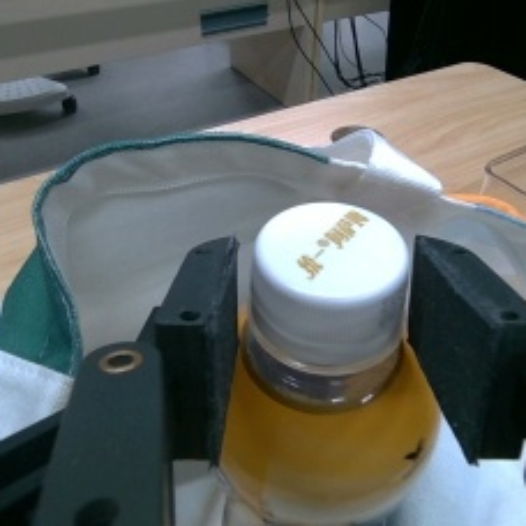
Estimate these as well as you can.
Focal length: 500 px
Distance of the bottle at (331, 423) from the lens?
9.1 centimetres.
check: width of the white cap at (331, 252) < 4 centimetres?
Yes.
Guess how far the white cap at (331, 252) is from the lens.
9.1 centimetres.
